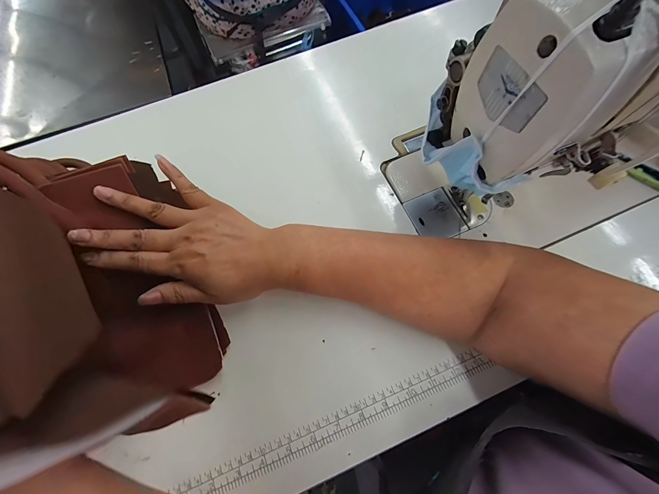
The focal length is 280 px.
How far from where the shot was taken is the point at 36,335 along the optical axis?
0.143m

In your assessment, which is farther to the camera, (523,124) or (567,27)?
(523,124)

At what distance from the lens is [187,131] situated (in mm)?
911

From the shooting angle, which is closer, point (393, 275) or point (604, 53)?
point (604, 53)

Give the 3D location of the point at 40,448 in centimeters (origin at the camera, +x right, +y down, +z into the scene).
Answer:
(-13.2, 9.2, 13.0)

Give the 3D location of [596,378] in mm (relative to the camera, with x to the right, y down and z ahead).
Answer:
(176, 86, 188)

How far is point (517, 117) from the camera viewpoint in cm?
18.2

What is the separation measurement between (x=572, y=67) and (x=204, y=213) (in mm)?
278

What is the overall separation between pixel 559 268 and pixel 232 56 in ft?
3.419

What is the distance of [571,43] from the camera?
14.1cm

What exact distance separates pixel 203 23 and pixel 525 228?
1065 millimetres

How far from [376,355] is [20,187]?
337 millimetres

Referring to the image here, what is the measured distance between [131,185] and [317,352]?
244 millimetres

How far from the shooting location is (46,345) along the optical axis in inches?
5.61

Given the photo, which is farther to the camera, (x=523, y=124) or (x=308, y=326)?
(x=308, y=326)

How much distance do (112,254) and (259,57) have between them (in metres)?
0.898

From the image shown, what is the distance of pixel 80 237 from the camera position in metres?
0.240

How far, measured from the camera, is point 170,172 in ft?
0.885

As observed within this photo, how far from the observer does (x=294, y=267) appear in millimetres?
256

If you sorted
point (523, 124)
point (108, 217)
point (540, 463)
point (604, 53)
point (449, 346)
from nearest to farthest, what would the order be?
1. point (604, 53)
2. point (523, 124)
3. point (540, 463)
4. point (108, 217)
5. point (449, 346)

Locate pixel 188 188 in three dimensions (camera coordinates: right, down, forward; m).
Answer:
(-0.135, -0.056, 0.273)

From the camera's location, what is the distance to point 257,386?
0.290 m

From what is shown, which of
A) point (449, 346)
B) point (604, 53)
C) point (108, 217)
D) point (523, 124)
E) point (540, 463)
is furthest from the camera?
point (449, 346)
